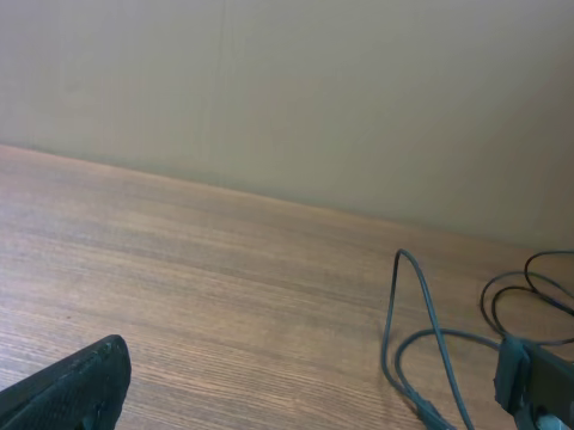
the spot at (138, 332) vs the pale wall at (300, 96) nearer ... The spot at (138, 332)
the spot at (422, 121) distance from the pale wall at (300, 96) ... 18.8 centimetres
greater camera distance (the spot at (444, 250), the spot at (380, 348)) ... The spot at (444, 250)
